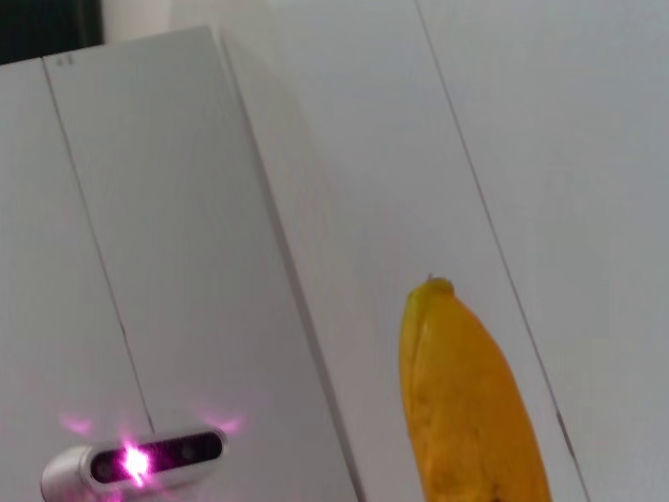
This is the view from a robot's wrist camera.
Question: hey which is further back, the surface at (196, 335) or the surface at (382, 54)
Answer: the surface at (196, 335)

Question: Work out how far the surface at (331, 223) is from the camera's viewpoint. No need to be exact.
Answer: 1122 millimeters

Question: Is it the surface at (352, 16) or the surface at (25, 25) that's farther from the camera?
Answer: the surface at (25, 25)

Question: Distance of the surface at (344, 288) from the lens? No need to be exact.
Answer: 1127 millimeters

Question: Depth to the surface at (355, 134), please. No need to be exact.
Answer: 893 millimeters

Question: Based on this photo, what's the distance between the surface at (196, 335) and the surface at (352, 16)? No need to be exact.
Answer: 825 millimeters

